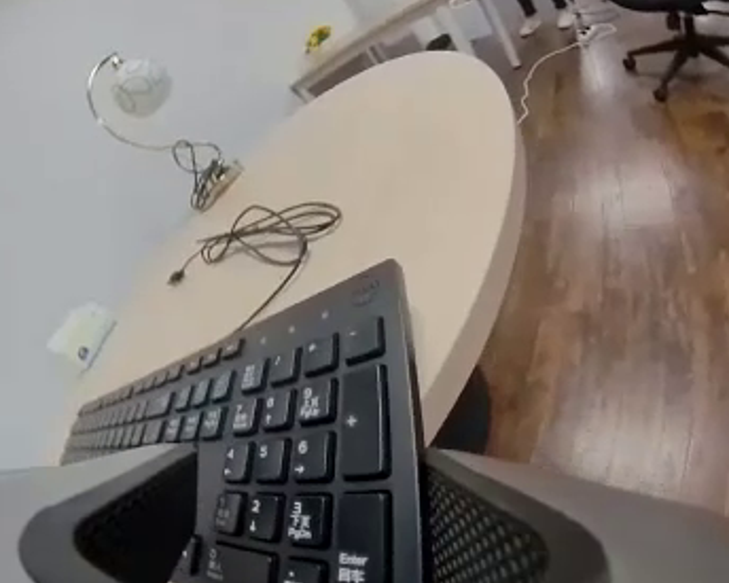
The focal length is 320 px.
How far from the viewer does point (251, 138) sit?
1460 mm

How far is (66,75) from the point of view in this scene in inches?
30.21

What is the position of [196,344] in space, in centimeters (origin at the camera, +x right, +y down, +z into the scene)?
(-16.4, 5.4, 28.5)

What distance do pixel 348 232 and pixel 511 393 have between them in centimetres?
82.5

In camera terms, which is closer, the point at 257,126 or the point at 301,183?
the point at 301,183

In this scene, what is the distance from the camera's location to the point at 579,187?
1.141 meters

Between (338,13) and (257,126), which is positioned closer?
(257,126)

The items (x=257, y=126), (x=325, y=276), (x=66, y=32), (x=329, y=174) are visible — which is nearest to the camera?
(x=325, y=276)

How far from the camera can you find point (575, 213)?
43.04 inches

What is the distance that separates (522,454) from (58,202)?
167.8 cm

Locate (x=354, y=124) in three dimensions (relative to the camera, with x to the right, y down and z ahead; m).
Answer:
(-0.007, -0.228, 0.409)

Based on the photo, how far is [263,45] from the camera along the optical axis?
1489 mm

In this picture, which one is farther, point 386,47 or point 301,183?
point 386,47

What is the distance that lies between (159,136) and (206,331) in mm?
1286

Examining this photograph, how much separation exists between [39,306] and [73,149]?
61.2 centimetres

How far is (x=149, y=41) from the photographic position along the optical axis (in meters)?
1.006

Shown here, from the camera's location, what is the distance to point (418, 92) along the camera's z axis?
1.164 feet

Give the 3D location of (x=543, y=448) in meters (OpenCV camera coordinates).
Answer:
(0.461, 0.390, 0.741)

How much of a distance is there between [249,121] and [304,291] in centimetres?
158.4

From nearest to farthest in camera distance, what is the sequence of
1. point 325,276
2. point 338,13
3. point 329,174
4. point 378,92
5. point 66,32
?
point 325,276, point 329,174, point 378,92, point 66,32, point 338,13

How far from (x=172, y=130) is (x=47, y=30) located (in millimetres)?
713

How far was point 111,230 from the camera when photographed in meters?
0.980

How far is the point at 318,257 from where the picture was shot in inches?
9.96
